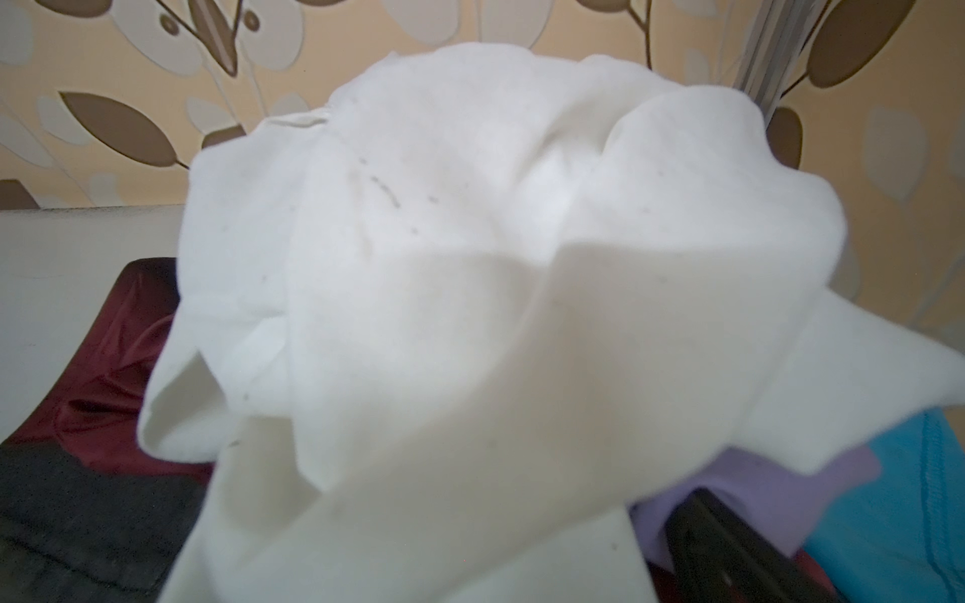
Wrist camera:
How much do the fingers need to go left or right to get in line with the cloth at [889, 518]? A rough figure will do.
My estimate is 19 centimetres to the right.
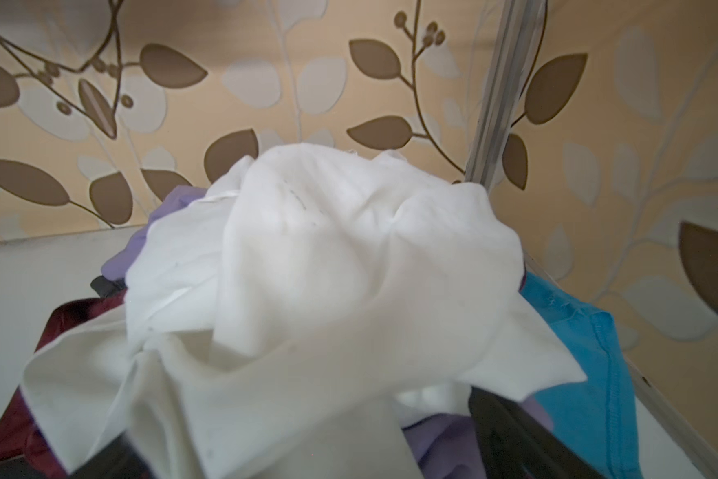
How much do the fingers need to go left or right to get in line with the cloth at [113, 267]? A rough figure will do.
My estimate is 25 centimetres to the left.
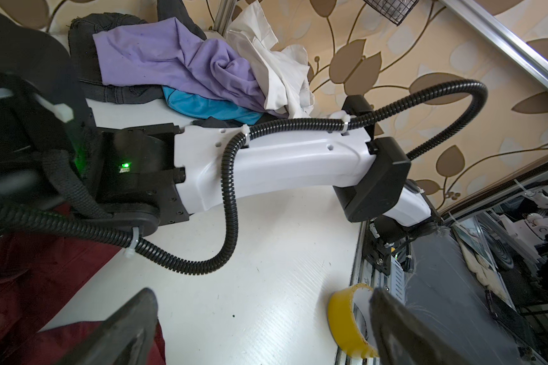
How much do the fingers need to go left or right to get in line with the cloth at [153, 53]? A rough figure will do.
My estimate is 20 centimetres to the left.
